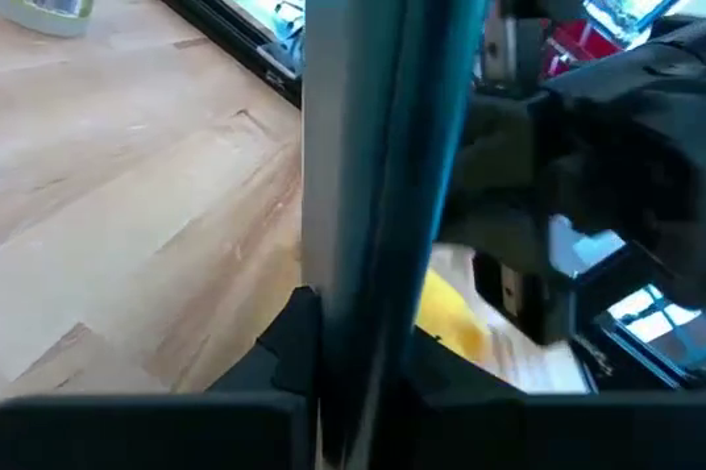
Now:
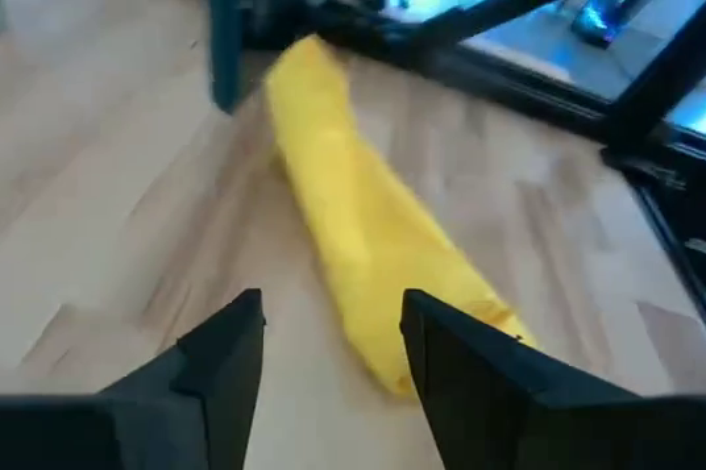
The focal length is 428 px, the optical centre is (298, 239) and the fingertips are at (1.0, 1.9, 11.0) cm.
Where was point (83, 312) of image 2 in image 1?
[96, 338]
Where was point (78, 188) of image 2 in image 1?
[113, 209]
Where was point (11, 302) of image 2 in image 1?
[25, 304]
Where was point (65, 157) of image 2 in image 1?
[107, 174]
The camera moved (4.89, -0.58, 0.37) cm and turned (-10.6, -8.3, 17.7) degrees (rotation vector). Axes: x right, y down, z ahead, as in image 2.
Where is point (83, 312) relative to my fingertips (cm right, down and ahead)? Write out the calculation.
Match in image 1: (96, 338)
Lens distortion: small
Without the rotation = (96, 338) rotated by (10.6, 8.3, -17.7) degrees = (196, 298)
Disparity in x = 196 - 83 = 113 px
Pixels from centre = 196 - 298 = -102 px
Depth = (focal length × move right - pixels from centre × move ahead) / disparity = (428 × 4.89 - (-102) × 0.37) / 113 = (2092.92 - (-37.74)) / 113 = 2130.66 / 113 = 18.9 cm
Right of the camera = (x - centre x) × depth / focal length = (83 - 298) × 18.9 / 428 = -9.5 cm
Down from the camera = (y - centre y) × depth / focal length = (312 - 239) × 18.9 / 428 = 3.2 cm
Offset = (right, down, depth) - fingertips = (-9.5, 3.2, 18.9) - (1.0, 1.9, 11.0) = (-10.5, 1.3, 7.9) cm
Between the fingers? no
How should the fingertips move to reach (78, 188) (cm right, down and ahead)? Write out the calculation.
Match in image 1: (113, 209)
Lens distortion: small
Without the rotation = (113, 209) rotated by (10.6, 8.3, -17.7) degrees = (167, 180)
Disparity in x = 167 - 78 = 89 px
Pixels from centre = 167 - 298 = -131 px
Depth = (focal length × move right - pixels from centre × move ahead) / disparity = (428 × 4.89 - (-131) × 0.37) / 89 = (2092.92 - (-48.47)) / 89 = 2141.39 / 89 = 24.1 cm
Right of the camera = (x - centre x) × depth / focal length = (78 - 298) × 24.1 / 428 = -12.4 cm
Down from the camera = (y - centre y) × depth / focal length = (188 - 239) × 24.1 / 428 = -2.9 cm
Offset = (right, down, depth) - fingertips = (-12.4, -2.9, 24.1) - (1.0, 1.9, 11.0) = (-13.4, -4.8, 13.1) cm
Between the fingers? no
